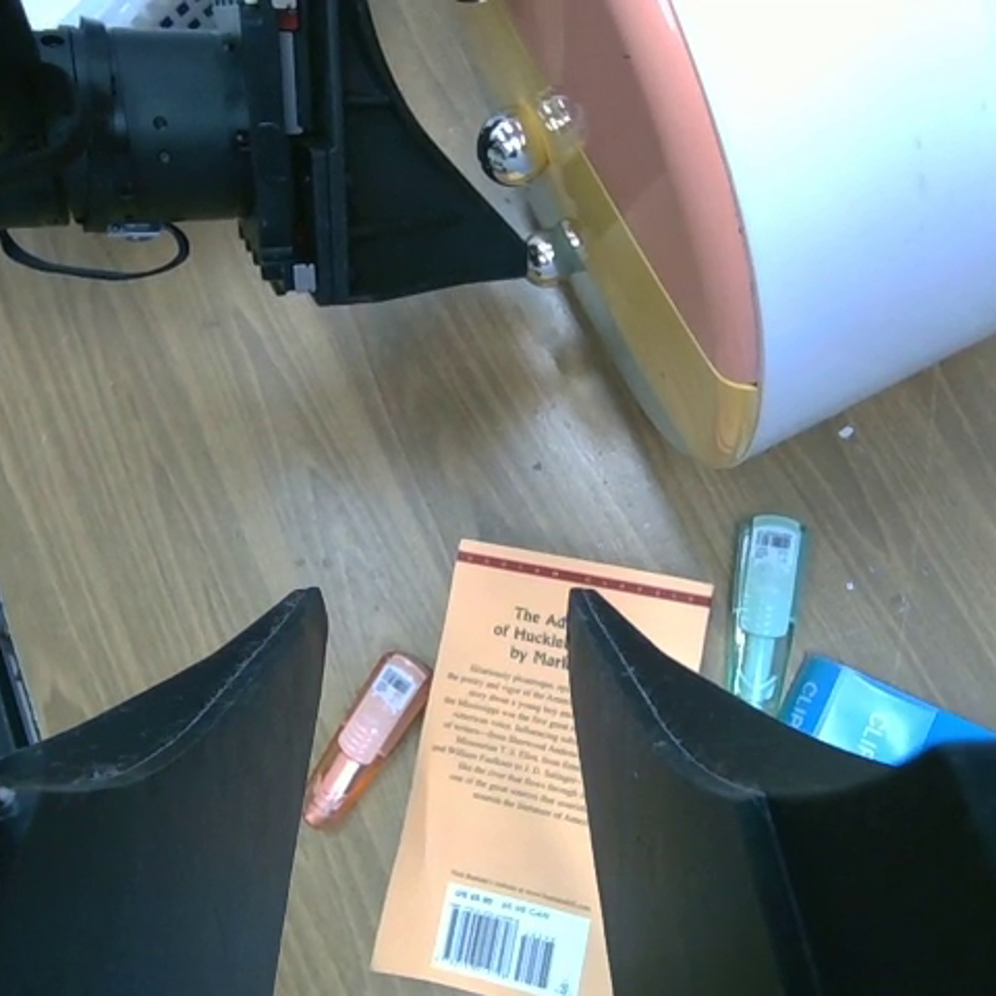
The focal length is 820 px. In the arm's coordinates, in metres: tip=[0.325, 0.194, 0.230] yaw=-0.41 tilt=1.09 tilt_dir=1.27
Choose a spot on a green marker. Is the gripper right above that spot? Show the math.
Green marker: pixel (762, 602)
Spot straight below the gripper: (565, 646)
Gap right in the image ≈ 0.082 m
Gap up in the image ≈ 0.015 m
Image right, in the arm's axes = (cos(yaw), sin(yaw)) = (cos(-0.41), sin(-0.41)) = (0.917, -0.399)
Image up, in the arm's axes = (-sin(yaw), cos(yaw)) = (0.399, 0.917)
Move = gap right * image right + gap up * image up = 0.082 * (0.917, -0.399) + 0.015 * (0.399, 0.917) = (0.081, -0.019) m
Target = tip + move = (0.325, 0.194) + (0.081, -0.019) = (0.406, 0.175) m
Length of the move = sqrt(0.081^2 + (-0.019)^2) = 0.083 m
Lined up (within 0.02 m)? 0.083 >= 0.02, so no
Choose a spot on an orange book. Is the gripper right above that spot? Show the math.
Orange book: pixel (534, 789)
Spot straight below the gripper: (565, 646)
Gap right in the image ≈ -0.012 m
Gap up in the image ≈ -0.058 m
Image right, in the arm's axes = (cos(yaw), sin(yaw)) = (cos(-0.41), sin(-0.41)) = (0.917, -0.399)
Image up, in the arm's axes = (-sin(yaw), cos(yaw)) = (0.399, 0.917)
Move = gap right * image right + gap up * image up = -0.012 * (0.917, -0.399) + (-0.058) * (0.399, 0.917) = (-0.034, -0.048) m
Target = tip + move = (0.325, 0.194) + (-0.034, -0.048) = (0.291, 0.146) m
Length of the move = sqrt((-0.034)^2 + (-0.048)^2) = 0.059 m
Lined up (within 0.02 m)? 0.059 >= 0.02, so no
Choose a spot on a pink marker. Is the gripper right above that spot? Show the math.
Pink marker: pixel (364, 739)
Spot straight below the gripper: (565, 646)
Gap right in the image ≈ -0.088 m
Gap up in the image ≈ -0.039 m
Image right, in the arm's axes = (cos(yaw), sin(yaw)) = (cos(-0.41), sin(-0.41)) = (0.917, -0.399)
Image up, in the arm's axes = (-sin(yaw), cos(yaw)) = (0.399, 0.917)
Move = gap right * image right + gap up * image up = -0.088 * (0.917, -0.399) + (-0.039) * (0.399, 0.917) = (-0.096, -0.001) m
Target = tip + move = (0.325, 0.194) + (-0.096, -0.001) = (0.229, 0.193) m
Length of the move = sqrt((-0.096)^2 + (-0.001)^2) = 0.096 m
Lined up (within 0.02 m)? 0.096 >= 0.02, so no
